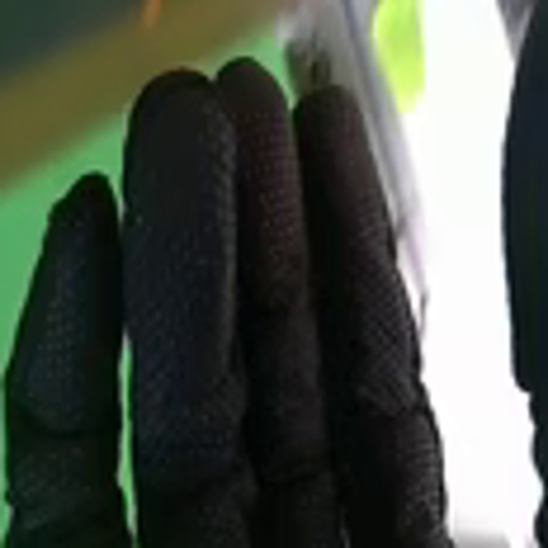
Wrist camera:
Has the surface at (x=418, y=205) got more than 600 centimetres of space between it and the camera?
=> no
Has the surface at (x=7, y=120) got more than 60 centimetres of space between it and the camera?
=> no
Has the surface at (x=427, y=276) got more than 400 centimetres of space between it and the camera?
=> no
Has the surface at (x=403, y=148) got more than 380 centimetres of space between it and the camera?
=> no
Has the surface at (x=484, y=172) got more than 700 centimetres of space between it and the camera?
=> no
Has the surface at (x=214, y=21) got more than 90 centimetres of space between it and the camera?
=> no
